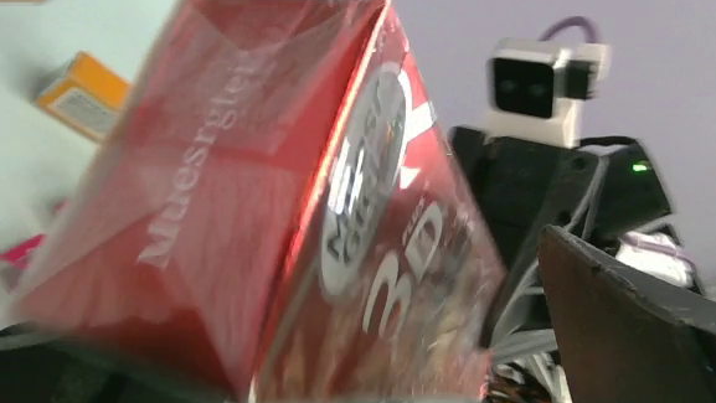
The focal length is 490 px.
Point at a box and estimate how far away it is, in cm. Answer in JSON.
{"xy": [87, 96], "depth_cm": 42.0}
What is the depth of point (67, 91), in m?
0.41
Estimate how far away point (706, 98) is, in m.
0.79
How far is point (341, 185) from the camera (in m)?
0.07
